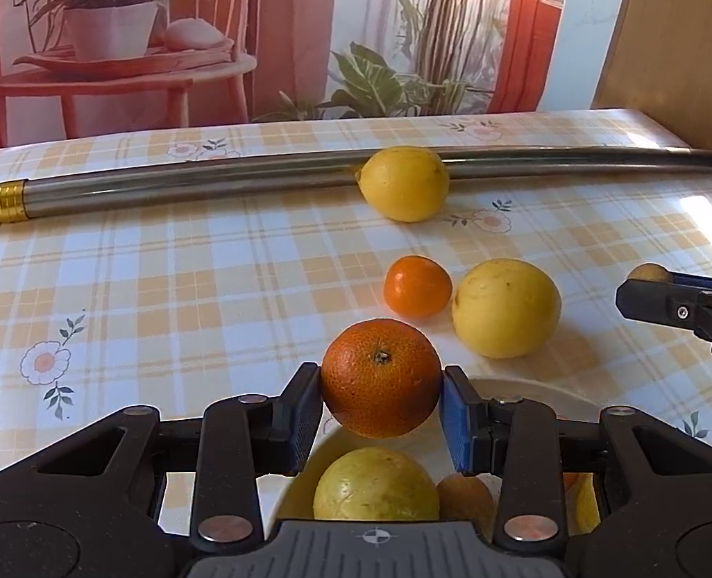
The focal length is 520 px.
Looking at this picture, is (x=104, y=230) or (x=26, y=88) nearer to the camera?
(x=104, y=230)

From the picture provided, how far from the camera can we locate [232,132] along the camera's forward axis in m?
0.46

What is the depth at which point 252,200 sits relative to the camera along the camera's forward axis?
378mm

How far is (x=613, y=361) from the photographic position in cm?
29.2

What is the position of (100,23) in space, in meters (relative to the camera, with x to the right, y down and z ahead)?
(-0.370, -0.369, 0.605)

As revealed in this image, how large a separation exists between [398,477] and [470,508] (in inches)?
1.45

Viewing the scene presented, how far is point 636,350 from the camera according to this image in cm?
30.0

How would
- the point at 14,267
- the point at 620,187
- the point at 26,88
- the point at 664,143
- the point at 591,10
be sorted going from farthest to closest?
the point at 591,10 > the point at 26,88 > the point at 664,143 > the point at 620,187 > the point at 14,267

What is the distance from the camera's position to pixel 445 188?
13.84 inches

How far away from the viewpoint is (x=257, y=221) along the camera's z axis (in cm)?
36.0

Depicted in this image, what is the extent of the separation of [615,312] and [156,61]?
26.77 inches

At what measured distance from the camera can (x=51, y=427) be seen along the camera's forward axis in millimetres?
223

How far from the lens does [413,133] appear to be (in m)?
0.49

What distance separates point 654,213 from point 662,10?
388 millimetres

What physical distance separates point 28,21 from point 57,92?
125mm

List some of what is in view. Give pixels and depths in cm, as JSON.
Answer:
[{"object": "orange", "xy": [381, 377], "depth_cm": 13.9}, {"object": "yellow fruit", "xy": [375, 485], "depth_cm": 18.0}, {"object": "lemon", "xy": [405, 184], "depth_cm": 34.4}]

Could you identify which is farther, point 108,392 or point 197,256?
point 197,256

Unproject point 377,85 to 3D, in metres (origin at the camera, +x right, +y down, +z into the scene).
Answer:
(0.032, -0.323, 0.782)
